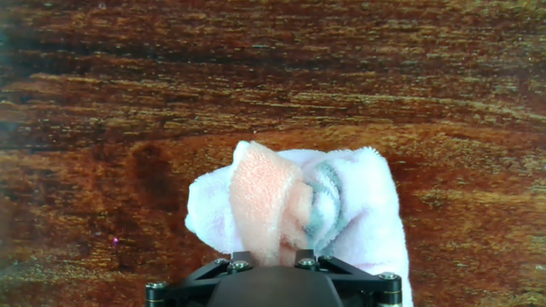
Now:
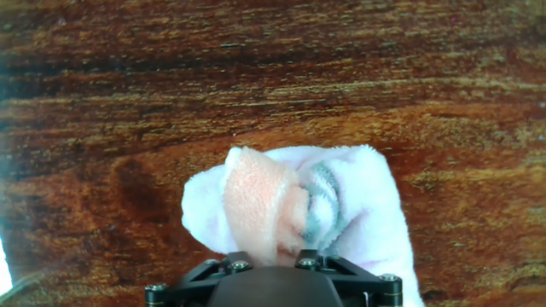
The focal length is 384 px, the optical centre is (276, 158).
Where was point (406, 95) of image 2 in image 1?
[423, 113]
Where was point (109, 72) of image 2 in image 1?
[141, 58]
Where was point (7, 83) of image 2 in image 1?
[38, 58]
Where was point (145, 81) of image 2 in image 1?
[175, 71]
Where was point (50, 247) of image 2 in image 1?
[54, 224]
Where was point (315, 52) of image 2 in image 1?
[341, 62]
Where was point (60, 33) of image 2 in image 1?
[98, 16]
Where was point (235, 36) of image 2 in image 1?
[266, 38]
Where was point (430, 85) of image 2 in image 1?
[446, 106]
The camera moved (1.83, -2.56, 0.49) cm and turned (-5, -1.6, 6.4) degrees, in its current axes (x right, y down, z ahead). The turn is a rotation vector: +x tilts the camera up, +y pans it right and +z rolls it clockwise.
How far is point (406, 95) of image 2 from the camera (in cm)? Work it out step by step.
Same point in image 1: (423, 113)
Lens distortion: small
With the camera's turn undone = (423, 113) rotated by (5, 1.6, -6.4) degrees = (430, 61)
Parallax in y = 61 - 95 = -34 px
Pixels from centre = 61 - 158 = -97 px
Depth = (focal length * move down - pixels from centre * move ahead) / parallax = (384 * (-2.56) - (-97) * 0.49) / (-34) = (-983.04 - (-47.53)) / (-34) = -935.51 / (-34) = 27.5 cm
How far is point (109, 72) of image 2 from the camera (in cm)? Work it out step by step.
Same point in image 1: (141, 58)
Lens distortion: small
With the camera's turn undone = (141, 58) rotated by (5, 1.6, -6.4) degrees = (137, 38)
Parallax in y = 38 - 72 = -34 px
Pixels from centre = 38 - 158 = -120 px
Depth = (focal length * move down - pixels from centre * move ahead) / parallax = (384 * (-2.56) - (-120) * 0.49) / (-34) = (-983.04 - (-58.8)) / (-34) = -924.24 / (-34) = 27.2 cm
